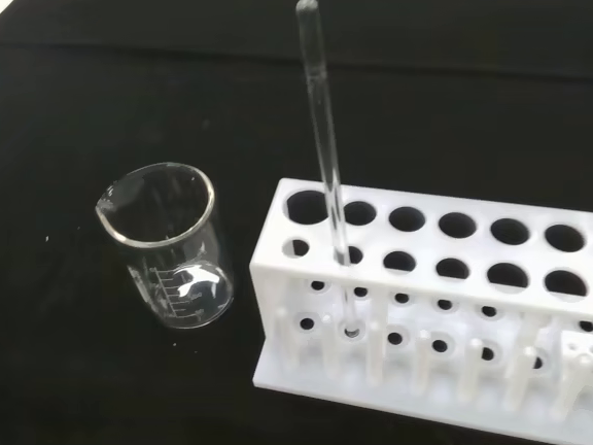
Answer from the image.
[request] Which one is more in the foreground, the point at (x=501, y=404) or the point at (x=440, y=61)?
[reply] The point at (x=501, y=404).
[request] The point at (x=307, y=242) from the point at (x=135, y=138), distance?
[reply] About 10.3 inches.
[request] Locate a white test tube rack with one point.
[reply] (x=439, y=293)
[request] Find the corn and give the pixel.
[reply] I can't see the corn here.
